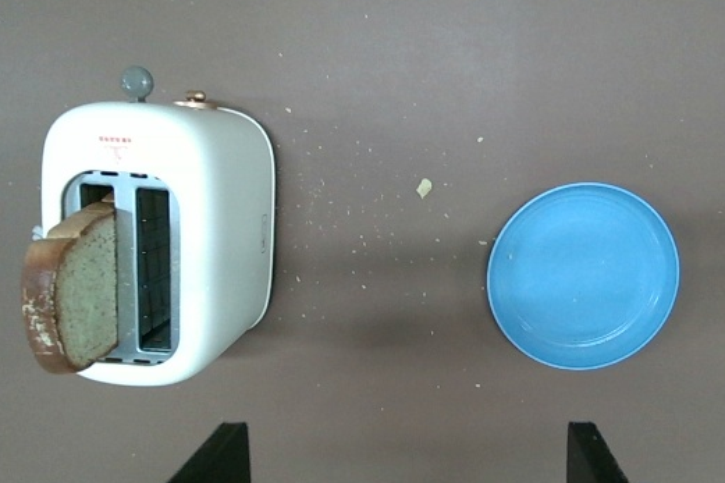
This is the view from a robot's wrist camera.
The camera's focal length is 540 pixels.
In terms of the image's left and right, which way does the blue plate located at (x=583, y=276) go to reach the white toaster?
left
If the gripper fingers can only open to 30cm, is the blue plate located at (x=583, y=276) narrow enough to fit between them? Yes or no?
yes
